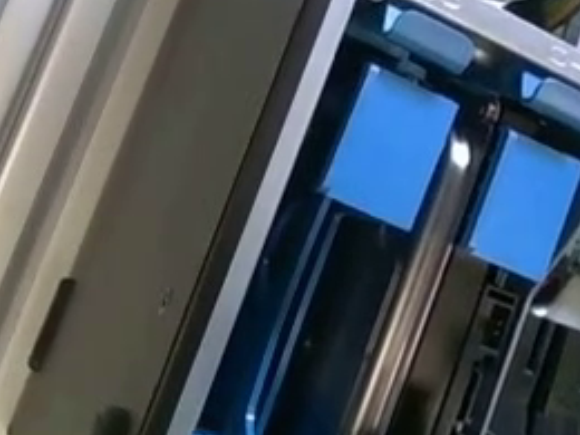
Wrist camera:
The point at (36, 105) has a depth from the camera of 29.5 cm.
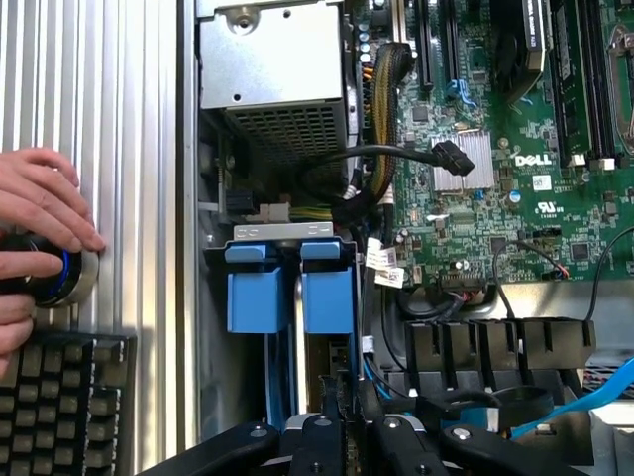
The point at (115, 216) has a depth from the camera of 35.0 cm.
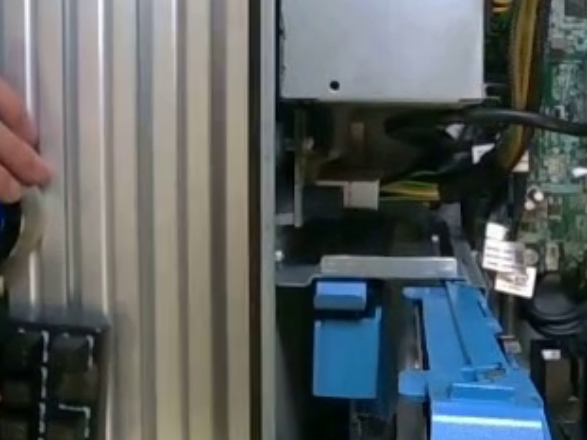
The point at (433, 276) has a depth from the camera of 24.1 cm.
